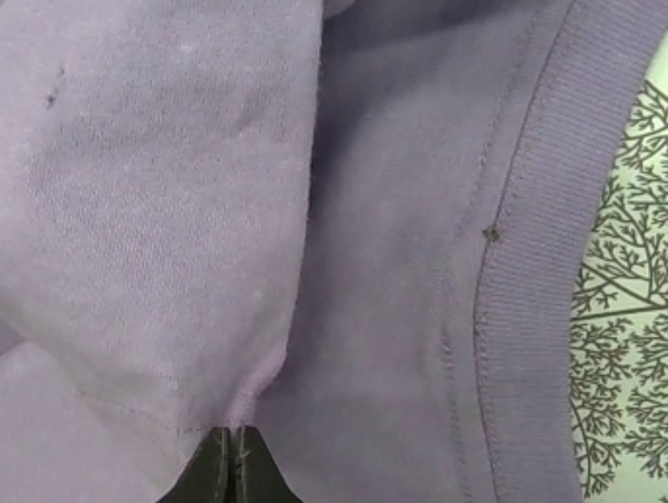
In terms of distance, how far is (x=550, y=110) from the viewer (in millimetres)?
163

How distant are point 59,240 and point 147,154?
0.079 feet

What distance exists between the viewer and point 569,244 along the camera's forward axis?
16.6 centimetres

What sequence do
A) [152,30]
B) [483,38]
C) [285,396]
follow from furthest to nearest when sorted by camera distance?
[285,396] > [483,38] > [152,30]

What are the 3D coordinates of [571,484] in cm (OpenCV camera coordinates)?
(5.2, 5.1, 17.0)

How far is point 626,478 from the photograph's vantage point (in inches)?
6.60

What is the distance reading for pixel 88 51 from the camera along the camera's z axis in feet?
0.475

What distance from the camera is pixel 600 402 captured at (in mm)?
168

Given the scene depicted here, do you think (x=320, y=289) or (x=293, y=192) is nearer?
(x=293, y=192)

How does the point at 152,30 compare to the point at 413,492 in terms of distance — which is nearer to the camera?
the point at 152,30

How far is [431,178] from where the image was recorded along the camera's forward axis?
0.172 meters

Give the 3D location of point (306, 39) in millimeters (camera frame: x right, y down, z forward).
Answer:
(-6, -40, 151)

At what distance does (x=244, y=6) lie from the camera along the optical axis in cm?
14.8

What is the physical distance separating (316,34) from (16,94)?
0.060m

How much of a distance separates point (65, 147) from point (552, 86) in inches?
3.80

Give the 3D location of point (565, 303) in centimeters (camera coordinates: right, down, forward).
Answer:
(4.8, 1.1, 16.8)

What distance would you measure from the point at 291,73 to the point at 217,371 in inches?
2.42

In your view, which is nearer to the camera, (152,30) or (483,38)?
(152,30)

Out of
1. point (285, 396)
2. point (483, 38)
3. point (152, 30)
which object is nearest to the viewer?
point (152, 30)

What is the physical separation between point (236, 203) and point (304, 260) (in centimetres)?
3.4

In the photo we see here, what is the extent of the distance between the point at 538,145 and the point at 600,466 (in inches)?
2.76

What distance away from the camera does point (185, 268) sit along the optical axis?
0.152 metres

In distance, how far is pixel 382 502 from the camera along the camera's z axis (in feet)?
0.600
